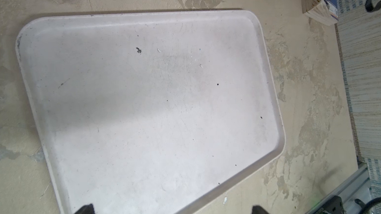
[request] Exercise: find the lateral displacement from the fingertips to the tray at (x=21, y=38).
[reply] 0.151 meters to the left.
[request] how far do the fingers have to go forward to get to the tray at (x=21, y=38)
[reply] 0.119 meters.
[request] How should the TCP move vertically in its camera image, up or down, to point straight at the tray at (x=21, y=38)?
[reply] Up.
